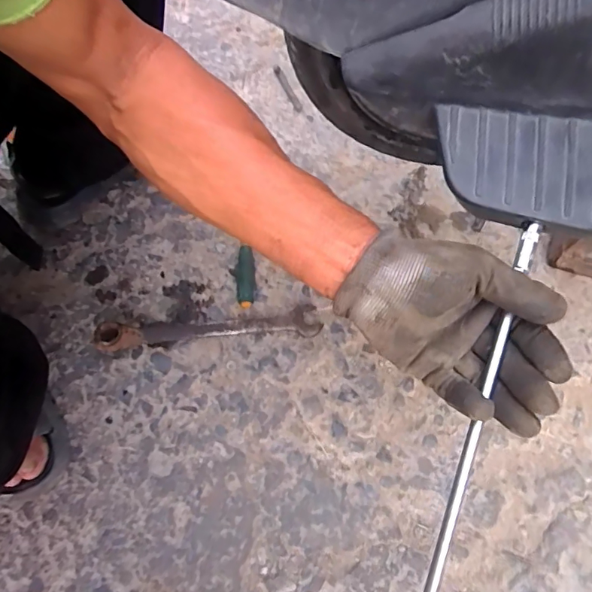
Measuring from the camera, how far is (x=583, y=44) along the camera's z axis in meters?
0.277

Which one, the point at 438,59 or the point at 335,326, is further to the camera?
the point at 335,326

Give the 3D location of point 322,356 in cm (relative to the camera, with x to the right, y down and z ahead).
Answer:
(3.3, 7.7, 59.1)

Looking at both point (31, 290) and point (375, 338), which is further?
point (31, 290)

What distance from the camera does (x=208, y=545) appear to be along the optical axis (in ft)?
1.648

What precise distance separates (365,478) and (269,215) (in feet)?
1.146

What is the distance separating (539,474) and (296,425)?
11.48 inches

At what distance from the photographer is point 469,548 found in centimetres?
51.9

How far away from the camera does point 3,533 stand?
505 mm

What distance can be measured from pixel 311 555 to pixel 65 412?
33.1 cm

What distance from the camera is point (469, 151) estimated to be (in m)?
0.334

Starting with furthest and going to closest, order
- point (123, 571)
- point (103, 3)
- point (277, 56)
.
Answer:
point (277, 56) > point (123, 571) > point (103, 3)

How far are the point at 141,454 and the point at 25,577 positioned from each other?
6.60 inches

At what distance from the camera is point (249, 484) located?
530mm

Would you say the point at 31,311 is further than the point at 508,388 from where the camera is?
Yes

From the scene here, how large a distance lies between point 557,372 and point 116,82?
347 millimetres

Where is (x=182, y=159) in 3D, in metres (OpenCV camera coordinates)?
(-0.083, -0.100, 0.342)

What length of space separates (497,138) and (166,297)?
43.3 cm

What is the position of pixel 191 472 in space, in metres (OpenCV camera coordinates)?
(-0.121, 0.205, 0.533)

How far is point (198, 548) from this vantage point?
50.2 cm

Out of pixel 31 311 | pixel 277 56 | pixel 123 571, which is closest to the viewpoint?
pixel 123 571

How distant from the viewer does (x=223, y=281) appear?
0.626 metres

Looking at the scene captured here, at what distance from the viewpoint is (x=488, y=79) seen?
12.16 inches
